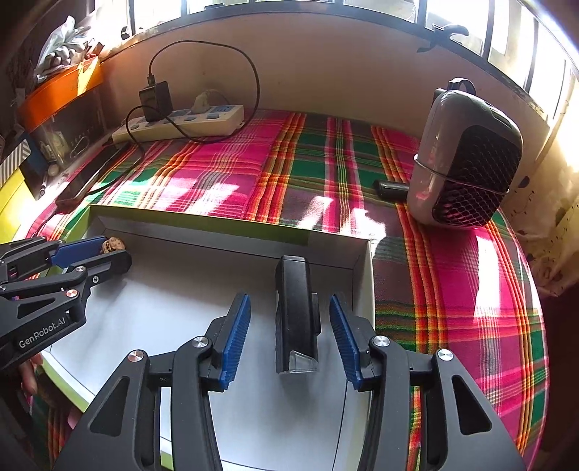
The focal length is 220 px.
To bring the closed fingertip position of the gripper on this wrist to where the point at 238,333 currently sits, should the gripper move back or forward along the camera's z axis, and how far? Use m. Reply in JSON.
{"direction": "back", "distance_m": 0.039}

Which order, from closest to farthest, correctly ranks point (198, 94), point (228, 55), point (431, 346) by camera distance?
point (431, 346) < point (228, 55) < point (198, 94)

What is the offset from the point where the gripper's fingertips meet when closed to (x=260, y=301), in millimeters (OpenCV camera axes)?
(-19, 1, 10)

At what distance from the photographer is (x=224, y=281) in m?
0.147

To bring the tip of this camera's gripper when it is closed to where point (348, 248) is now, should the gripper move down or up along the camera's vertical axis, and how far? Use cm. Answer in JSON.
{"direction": "up", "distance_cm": 3.3}

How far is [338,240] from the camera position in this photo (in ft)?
0.436

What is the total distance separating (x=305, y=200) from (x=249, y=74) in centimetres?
29.2

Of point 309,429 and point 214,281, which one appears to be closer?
point 309,429

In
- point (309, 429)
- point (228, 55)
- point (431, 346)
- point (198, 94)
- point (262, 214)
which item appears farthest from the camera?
point (198, 94)

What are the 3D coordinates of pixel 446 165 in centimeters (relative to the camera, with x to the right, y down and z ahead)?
(12.2, -6.0, 13.2)

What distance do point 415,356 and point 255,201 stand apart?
0.172m

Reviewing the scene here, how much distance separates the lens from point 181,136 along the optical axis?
28.6 cm

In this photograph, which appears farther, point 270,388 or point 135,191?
point 135,191

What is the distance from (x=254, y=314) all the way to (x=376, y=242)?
114mm

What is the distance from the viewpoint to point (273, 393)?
10.5cm

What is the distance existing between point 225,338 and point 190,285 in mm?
78

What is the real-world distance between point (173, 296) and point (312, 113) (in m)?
0.362

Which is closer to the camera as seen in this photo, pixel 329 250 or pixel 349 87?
pixel 329 250

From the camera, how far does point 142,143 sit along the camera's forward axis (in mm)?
292

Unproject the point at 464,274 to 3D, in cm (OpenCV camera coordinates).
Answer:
(16.4, 2.9, 15.7)

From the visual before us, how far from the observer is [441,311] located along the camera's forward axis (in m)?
0.136

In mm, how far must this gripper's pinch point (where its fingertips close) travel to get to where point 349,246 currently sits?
51

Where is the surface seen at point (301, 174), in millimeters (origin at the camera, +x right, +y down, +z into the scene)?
(15, -72, 228)

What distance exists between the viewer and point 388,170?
24.7 centimetres

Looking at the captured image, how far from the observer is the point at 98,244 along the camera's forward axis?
13.3 cm

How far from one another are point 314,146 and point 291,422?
0.946 feet

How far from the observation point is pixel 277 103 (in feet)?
1.135
